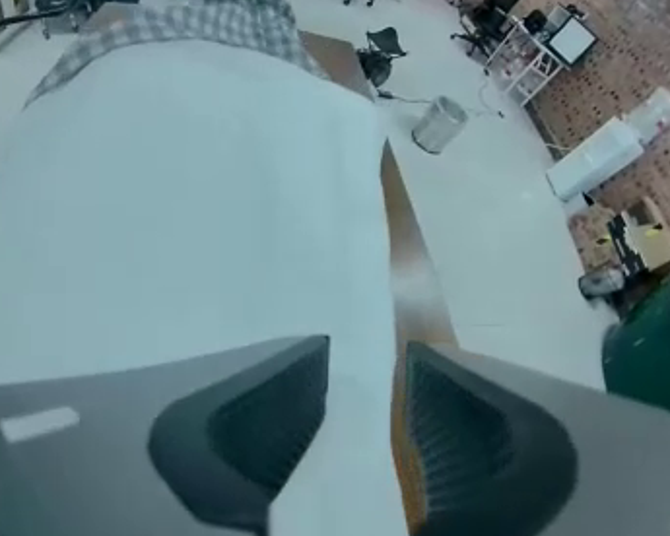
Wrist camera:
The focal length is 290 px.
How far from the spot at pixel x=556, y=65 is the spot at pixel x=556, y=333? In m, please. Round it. Roughly 2.90 metres.
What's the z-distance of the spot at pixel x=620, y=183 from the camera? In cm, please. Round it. Roughly 182 centimetres.
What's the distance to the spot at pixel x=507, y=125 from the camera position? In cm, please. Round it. Roughly 233 centimetres.
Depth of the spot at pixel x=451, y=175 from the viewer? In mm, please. Roughly 1708 millimetres.
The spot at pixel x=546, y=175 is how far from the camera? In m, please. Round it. Roughly 2.21 metres.
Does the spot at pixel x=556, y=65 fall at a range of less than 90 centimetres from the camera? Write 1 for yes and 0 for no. 0
